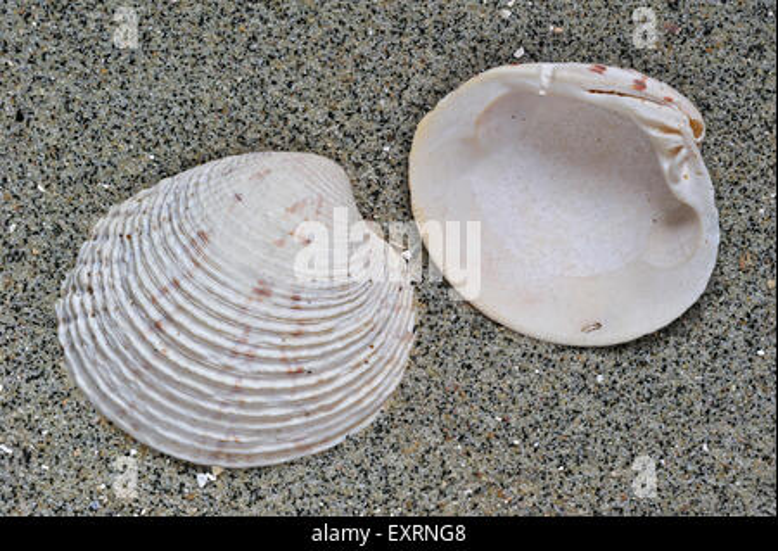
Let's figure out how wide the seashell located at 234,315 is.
I'd put it at 1.6 inches.

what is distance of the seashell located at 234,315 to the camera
Somewhere near 5.6 inches.

